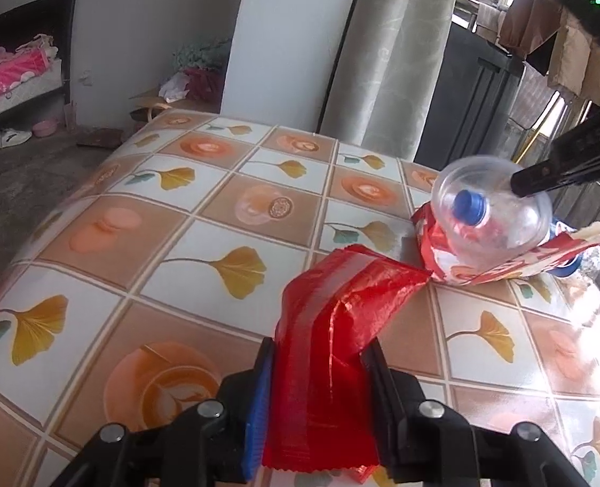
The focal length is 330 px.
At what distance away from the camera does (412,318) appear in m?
0.215

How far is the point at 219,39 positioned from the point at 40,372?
1.339 metres

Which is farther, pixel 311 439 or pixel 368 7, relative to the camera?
pixel 368 7

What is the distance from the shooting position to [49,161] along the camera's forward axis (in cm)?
119.7

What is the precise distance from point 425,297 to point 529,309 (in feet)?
0.412

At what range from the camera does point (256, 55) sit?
30.59 inches

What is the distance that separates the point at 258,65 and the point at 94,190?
678mm

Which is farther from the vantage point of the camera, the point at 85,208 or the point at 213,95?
the point at 213,95

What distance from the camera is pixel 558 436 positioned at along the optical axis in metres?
0.142

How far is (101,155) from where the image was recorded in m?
1.299

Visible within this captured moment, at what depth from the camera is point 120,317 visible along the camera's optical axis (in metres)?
0.162

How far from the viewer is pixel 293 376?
99 mm

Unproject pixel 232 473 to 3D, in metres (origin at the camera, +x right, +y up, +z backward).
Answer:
(-0.016, -0.052, -0.060)

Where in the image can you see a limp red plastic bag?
(336, 316)

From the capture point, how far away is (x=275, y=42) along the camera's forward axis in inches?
29.47

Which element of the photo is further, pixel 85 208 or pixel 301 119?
pixel 301 119

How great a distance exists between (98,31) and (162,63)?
0.535 metres

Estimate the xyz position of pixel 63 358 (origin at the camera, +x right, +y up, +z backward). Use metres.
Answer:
(-0.124, -0.056, -0.131)
